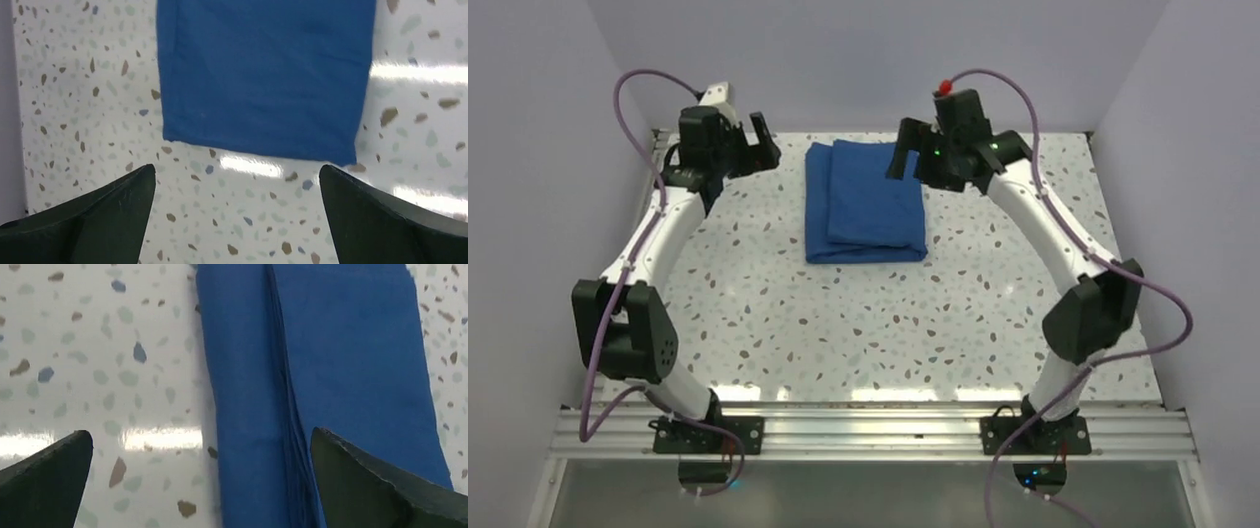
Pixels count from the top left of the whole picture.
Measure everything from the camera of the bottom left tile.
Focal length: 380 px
Along the approach direction, how far is the blue cloth @ (321, 397) past the fingertips?
a. 7.4 centimetres
b. 13.9 centimetres
b.
hmm, the blue cloth @ (321, 397)... left of my hand or right?
a. right
b. left
a.
